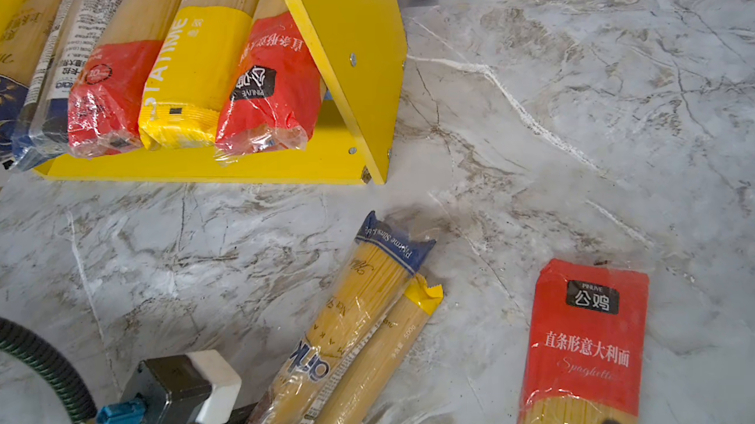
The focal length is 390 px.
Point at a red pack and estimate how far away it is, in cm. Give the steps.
Position in the image: (269, 114)
Edges: (236, 81), (320, 103)
Size in pixels = √((320 - 236)² + (103 - 81)²) = 87 px
True size ≈ 6.0 cm
Depth = focal length × true size / size in pixels = 390 × 6.0 / 87 = 26.9 cm
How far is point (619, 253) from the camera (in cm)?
36.2
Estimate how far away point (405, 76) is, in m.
0.508
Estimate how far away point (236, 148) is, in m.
0.299
